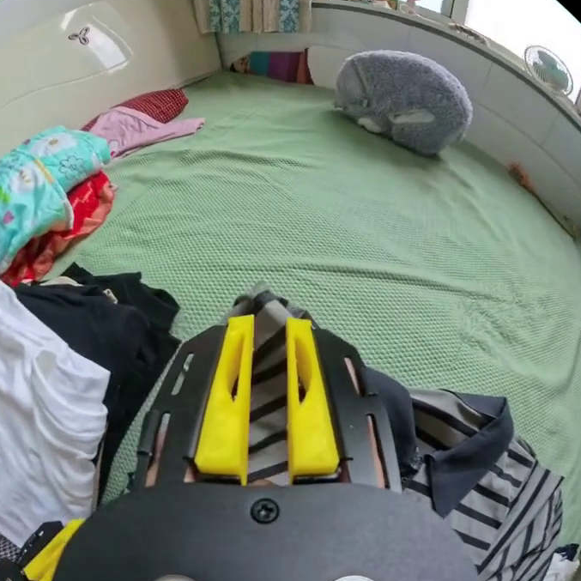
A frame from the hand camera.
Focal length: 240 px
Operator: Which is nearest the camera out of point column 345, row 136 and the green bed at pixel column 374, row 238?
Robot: The green bed at pixel column 374, row 238.
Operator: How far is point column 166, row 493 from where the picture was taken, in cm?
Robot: 3.8 cm.
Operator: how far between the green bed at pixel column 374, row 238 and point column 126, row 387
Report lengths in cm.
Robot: 39.0 cm.
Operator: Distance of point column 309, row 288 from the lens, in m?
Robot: 0.308 m.
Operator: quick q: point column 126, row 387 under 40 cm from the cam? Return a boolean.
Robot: True
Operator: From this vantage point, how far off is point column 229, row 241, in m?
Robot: 0.342 m.
